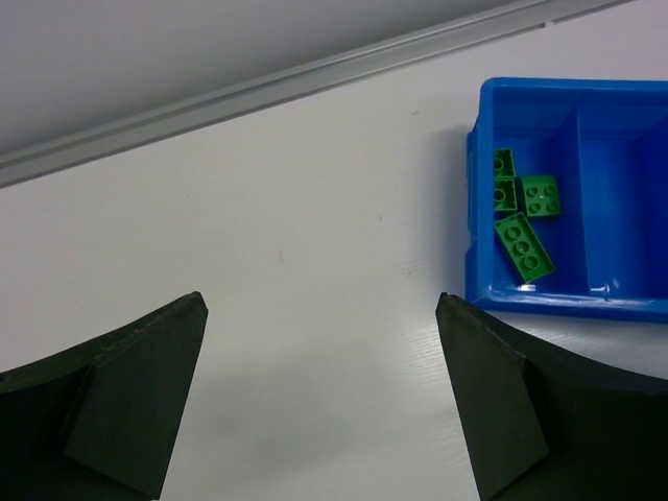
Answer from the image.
To centre the green lego located at column 529, row 258 in view, should the wrist camera pan right or left?
1) right 2) left
Answer: 1)
Is the statement 'the green lego located at column 529, row 258 is to the left of the gripper, as the camera sees it' false or true?
1) false 2) true
Answer: 1)
